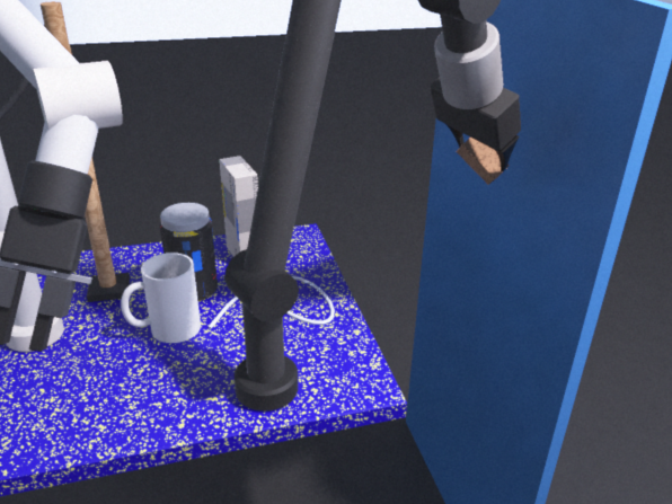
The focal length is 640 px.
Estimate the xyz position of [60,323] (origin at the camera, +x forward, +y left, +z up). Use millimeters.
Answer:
(955, 410, -105)

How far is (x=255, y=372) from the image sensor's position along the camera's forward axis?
32.53 inches

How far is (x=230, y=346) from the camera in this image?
0.949m

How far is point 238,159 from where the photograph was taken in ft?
3.611

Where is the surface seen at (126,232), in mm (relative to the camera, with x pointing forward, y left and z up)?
(2475, 805, 74)

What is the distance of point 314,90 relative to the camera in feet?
2.203

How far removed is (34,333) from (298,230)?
27.35 inches

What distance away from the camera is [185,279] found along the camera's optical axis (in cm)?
91.3

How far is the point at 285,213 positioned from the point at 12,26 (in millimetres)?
323

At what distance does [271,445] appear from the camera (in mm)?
1587

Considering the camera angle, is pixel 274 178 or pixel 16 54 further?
pixel 274 178

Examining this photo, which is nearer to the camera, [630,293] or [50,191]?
[50,191]

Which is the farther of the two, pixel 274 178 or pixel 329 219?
pixel 329 219

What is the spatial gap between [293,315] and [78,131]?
49.4cm

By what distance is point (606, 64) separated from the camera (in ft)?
2.461

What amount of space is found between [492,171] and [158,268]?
505 mm

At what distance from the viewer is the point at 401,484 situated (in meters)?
1.495
